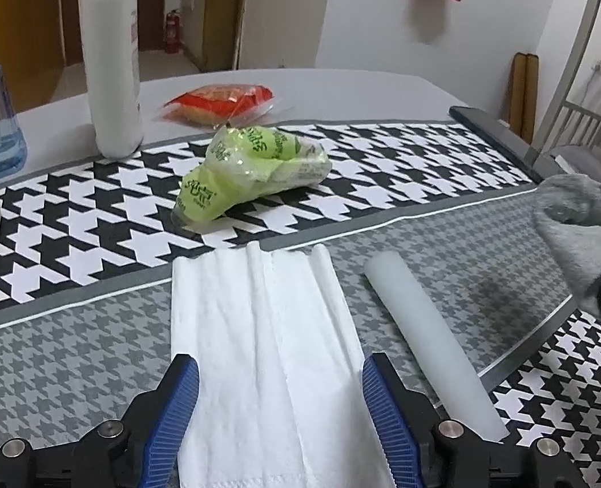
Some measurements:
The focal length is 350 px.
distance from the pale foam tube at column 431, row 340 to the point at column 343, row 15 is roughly 132 cm
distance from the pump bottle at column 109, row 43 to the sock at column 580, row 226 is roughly 28 cm
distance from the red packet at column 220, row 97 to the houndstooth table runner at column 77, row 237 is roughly 16 cm
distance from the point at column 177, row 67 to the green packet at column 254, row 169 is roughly 303 cm
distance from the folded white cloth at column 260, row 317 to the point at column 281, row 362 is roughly 2 cm
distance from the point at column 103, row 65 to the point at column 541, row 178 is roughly 40 cm
